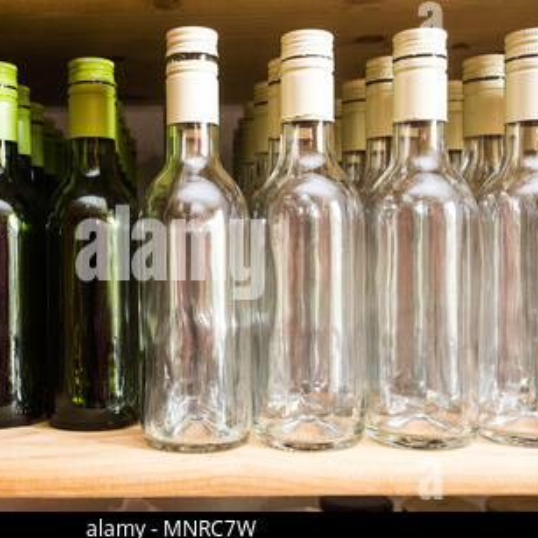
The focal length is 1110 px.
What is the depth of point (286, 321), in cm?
65.0
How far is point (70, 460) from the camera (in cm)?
61.3
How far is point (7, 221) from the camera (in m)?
0.685
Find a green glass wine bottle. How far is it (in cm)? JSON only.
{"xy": [72, 258], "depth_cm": 68.3}
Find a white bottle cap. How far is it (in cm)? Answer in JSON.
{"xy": [533, 74], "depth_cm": 62.2}
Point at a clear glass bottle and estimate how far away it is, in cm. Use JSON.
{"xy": [200, 293], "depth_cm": 64.6}
